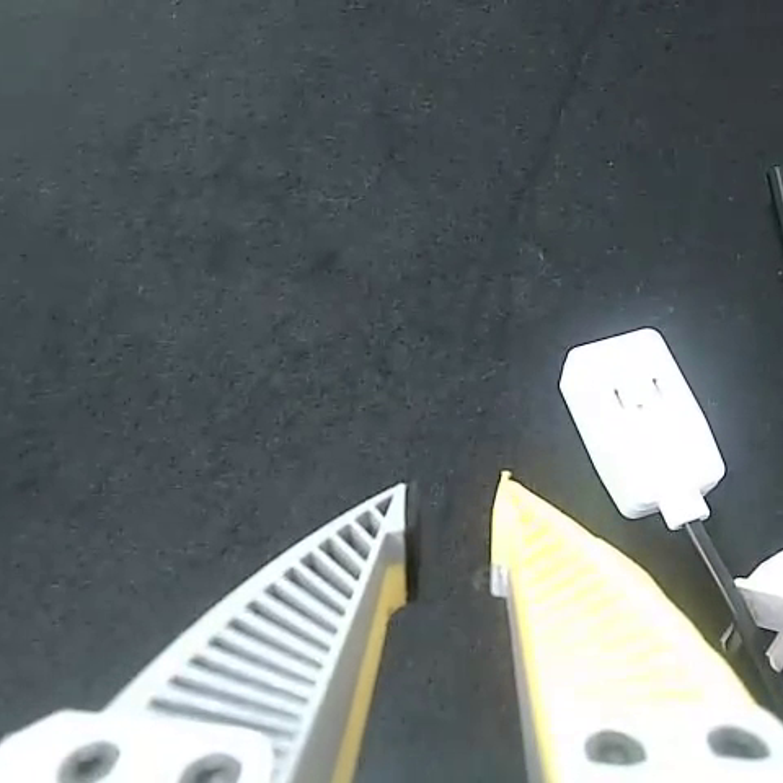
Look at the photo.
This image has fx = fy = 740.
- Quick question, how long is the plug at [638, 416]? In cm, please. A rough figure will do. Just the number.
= 6
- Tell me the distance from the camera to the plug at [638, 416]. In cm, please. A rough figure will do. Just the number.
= 20
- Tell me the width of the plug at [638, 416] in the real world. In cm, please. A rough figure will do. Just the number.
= 3
